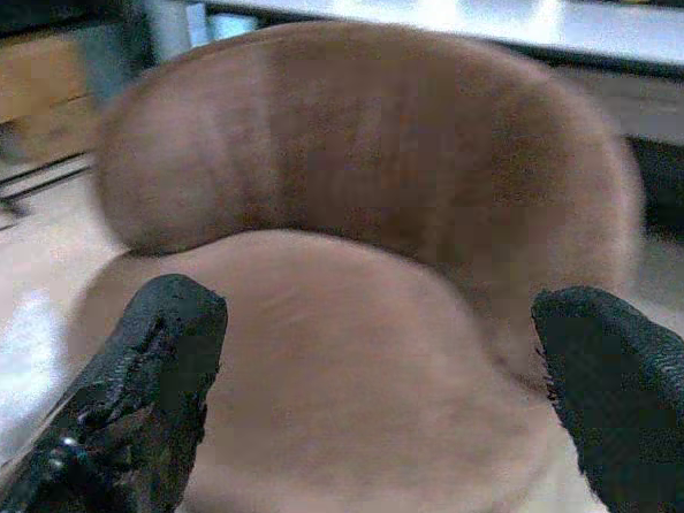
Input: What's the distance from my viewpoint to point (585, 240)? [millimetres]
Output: about 562 mm
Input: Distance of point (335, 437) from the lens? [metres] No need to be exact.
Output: about 0.55 m
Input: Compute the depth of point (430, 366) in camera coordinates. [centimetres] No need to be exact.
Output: about 65 cm
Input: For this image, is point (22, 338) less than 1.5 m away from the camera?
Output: yes
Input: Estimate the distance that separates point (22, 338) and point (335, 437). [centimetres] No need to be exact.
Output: about 51 cm
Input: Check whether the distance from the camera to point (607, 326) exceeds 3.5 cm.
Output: yes
